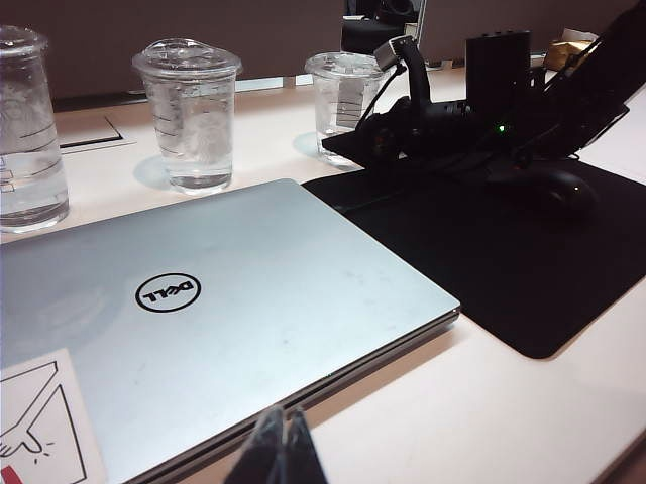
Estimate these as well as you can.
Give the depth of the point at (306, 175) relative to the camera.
20.6 inches.
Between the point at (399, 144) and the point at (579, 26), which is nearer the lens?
The point at (399, 144).
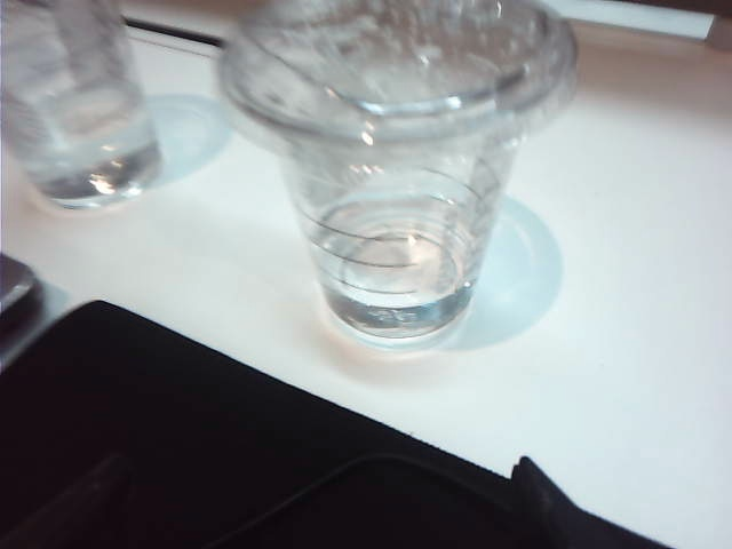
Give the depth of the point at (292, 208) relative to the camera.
10.3 inches.
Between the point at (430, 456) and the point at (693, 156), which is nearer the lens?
The point at (430, 456).
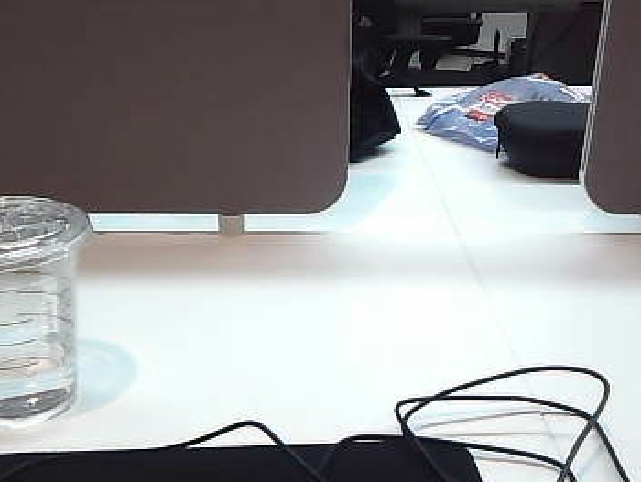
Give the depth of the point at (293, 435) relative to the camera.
17.3 inches.
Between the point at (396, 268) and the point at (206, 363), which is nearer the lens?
The point at (206, 363).
